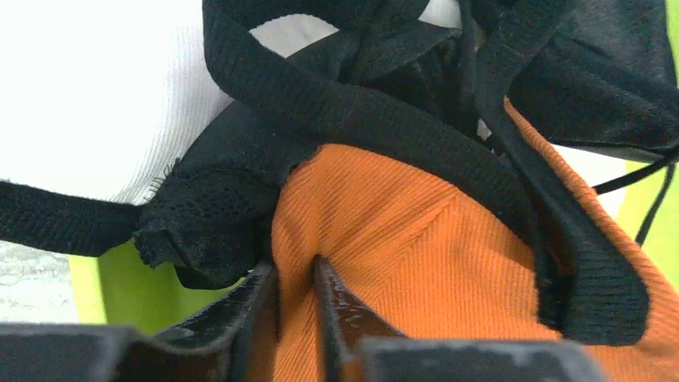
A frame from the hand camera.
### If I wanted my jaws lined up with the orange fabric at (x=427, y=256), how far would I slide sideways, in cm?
right 4.6 cm

